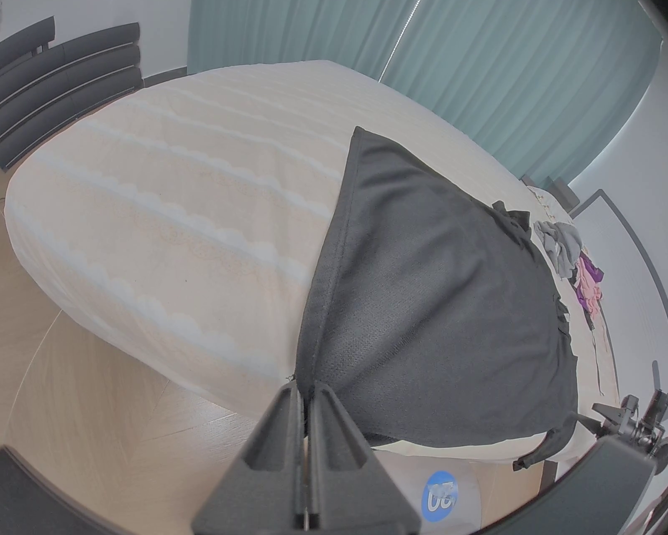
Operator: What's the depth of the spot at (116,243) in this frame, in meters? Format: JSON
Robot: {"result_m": 0.12}
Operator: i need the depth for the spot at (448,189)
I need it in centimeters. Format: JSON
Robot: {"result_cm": 34}
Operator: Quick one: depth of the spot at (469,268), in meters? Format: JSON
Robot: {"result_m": 0.24}
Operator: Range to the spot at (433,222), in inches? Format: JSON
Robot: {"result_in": 10}
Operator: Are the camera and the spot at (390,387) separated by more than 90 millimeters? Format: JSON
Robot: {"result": true}
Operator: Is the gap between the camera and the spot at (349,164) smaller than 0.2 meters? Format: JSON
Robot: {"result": false}
